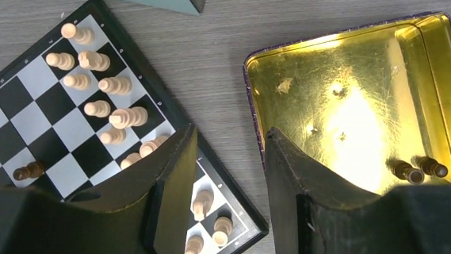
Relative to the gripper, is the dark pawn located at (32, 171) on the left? yes
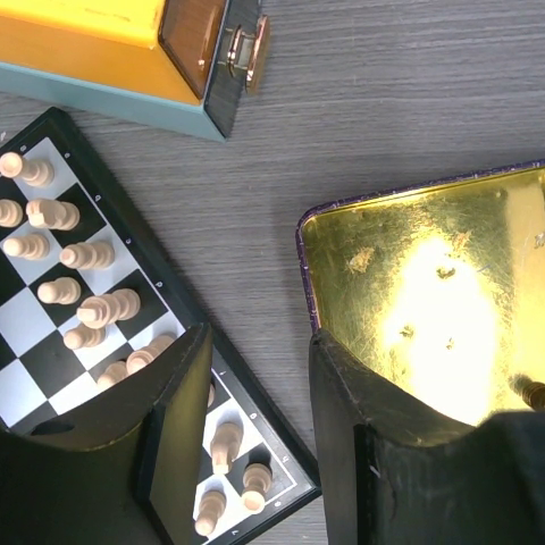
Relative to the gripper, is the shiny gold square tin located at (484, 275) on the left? no
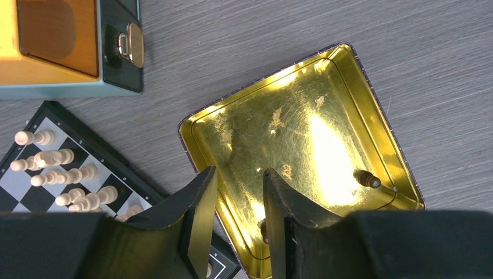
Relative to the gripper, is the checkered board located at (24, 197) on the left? yes
